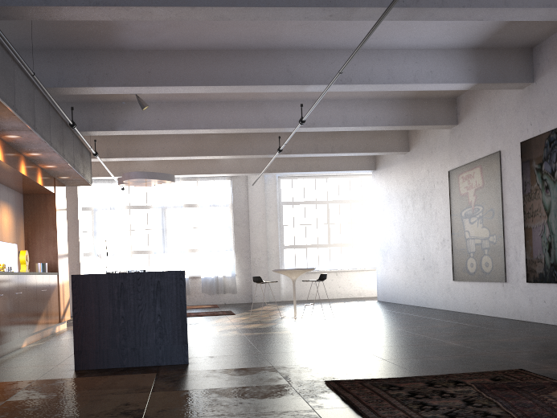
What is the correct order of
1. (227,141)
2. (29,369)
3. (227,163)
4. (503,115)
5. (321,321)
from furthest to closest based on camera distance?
(227,163), (227,141), (321,321), (503,115), (29,369)

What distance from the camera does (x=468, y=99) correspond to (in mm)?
12800

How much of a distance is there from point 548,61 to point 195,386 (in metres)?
7.08

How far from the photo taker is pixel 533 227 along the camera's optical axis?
10468 mm

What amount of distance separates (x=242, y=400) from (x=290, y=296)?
53.8ft

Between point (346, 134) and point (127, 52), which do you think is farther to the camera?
point (346, 134)

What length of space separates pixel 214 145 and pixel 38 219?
178 inches

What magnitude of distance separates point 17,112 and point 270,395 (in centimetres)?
451

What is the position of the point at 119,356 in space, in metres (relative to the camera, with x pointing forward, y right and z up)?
(7.11, -1.61, -1.49)

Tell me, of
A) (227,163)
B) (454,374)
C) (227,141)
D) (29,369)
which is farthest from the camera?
(227,163)

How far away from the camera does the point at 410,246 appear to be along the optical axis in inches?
639

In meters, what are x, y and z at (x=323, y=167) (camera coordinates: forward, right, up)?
(18.82, 1.18, 1.08)

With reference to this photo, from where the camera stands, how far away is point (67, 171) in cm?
1192

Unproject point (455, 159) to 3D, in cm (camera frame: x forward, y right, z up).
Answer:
(1346, 331, 92)

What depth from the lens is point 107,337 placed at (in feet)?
23.3

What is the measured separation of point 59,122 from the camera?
10492 millimetres

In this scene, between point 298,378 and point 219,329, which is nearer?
point 298,378

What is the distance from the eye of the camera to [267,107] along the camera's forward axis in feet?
42.3

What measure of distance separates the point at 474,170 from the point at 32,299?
7.64m

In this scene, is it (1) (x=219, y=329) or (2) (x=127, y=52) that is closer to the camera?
(2) (x=127, y=52)

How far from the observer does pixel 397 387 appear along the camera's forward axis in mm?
5212

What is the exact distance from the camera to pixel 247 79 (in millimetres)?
9912

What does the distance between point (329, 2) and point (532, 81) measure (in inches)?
180
